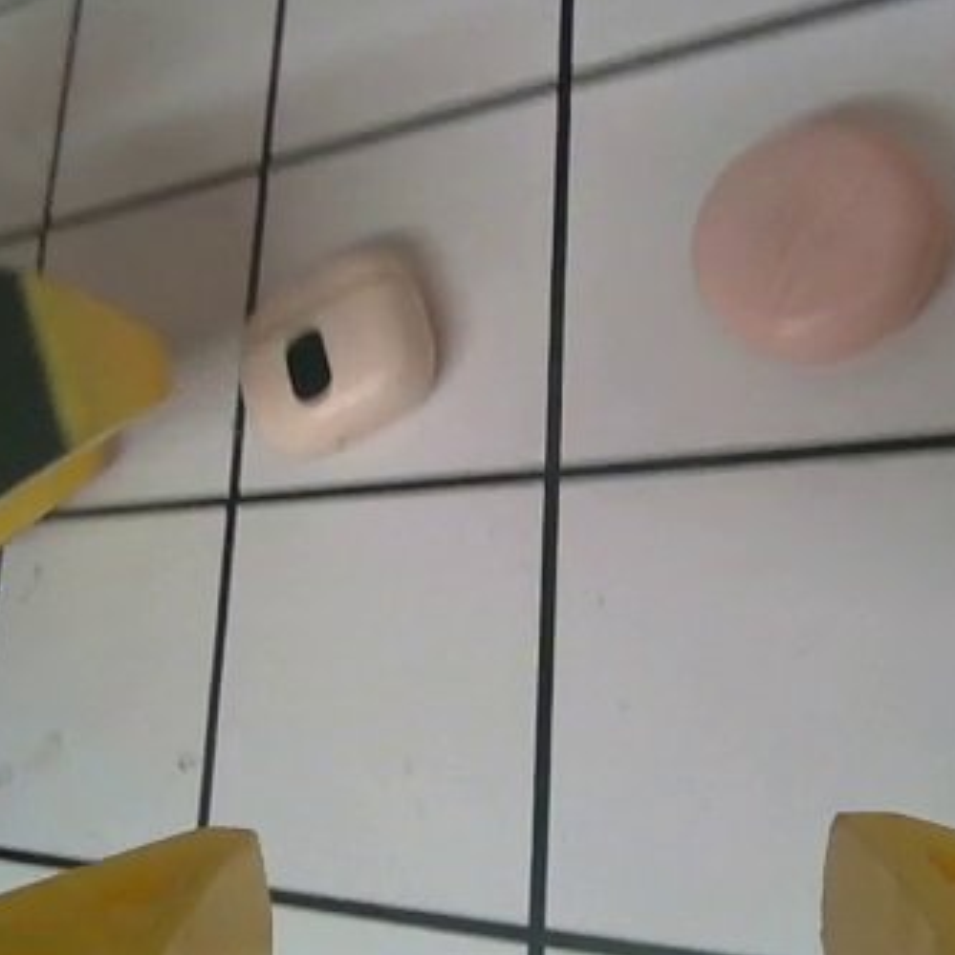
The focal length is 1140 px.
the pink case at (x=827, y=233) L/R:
Right
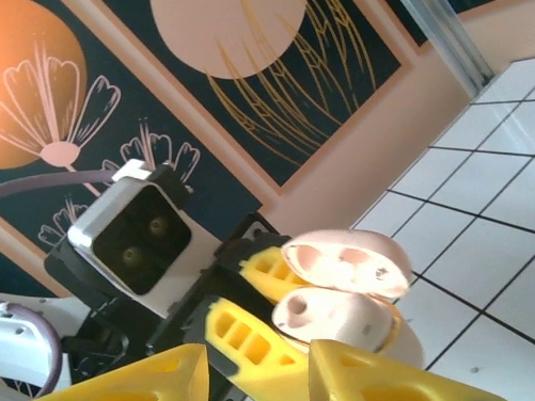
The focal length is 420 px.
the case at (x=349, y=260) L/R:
Right
